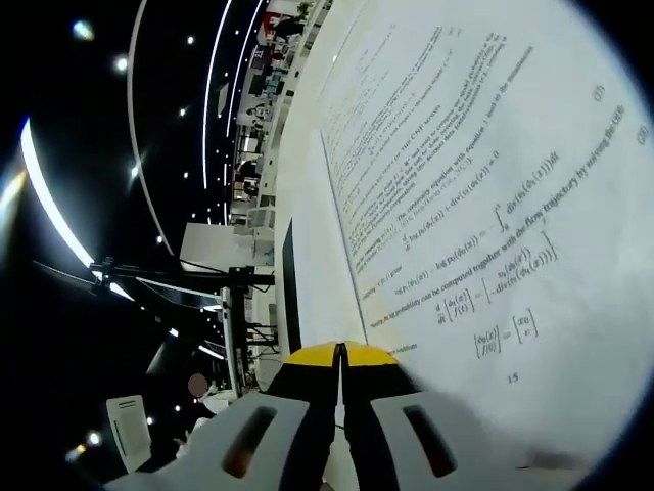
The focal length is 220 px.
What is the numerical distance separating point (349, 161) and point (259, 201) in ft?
10.702

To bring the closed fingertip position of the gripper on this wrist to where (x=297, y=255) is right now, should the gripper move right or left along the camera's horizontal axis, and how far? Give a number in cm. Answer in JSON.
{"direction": "left", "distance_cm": 5.9}

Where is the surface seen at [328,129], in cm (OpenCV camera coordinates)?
(-0.7, -12.4, 19.7)

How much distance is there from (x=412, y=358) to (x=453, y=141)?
0.275 feet

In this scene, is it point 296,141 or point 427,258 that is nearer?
point 427,258

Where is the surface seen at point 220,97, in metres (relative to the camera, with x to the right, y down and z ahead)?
(-3.176, -4.187, 4.187)

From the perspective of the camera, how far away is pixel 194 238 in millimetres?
4046

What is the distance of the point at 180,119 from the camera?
2.857 meters

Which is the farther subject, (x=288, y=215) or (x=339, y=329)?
(x=288, y=215)

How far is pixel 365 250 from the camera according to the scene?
4.63 inches

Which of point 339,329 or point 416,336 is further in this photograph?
point 339,329

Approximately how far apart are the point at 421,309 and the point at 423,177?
0.051 metres

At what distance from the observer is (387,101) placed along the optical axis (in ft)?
0.328

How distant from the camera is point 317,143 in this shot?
0.233m

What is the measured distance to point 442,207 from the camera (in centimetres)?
6.8

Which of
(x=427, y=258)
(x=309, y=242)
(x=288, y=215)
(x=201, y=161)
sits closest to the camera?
(x=427, y=258)

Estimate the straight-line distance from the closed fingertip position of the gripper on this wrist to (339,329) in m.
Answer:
0.020

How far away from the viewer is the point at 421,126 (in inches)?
3.02

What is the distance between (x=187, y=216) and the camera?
4265 mm

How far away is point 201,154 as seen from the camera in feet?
13.856

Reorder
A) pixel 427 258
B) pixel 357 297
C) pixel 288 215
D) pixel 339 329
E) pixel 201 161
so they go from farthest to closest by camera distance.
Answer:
pixel 201 161 → pixel 288 215 → pixel 339 329 → pixel 357 297 → pixel 427 258

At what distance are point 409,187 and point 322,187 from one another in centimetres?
12.8

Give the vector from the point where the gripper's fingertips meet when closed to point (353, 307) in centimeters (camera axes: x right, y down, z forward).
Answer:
(0.6, -2.7, 0.2)

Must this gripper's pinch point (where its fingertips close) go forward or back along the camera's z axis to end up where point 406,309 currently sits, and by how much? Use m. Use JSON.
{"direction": "back", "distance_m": 0.043}

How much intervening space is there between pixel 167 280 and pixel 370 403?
1.783 feet

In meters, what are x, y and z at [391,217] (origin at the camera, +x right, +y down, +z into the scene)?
(0.026, -0.015, 0.096)

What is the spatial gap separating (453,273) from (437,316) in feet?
0.053
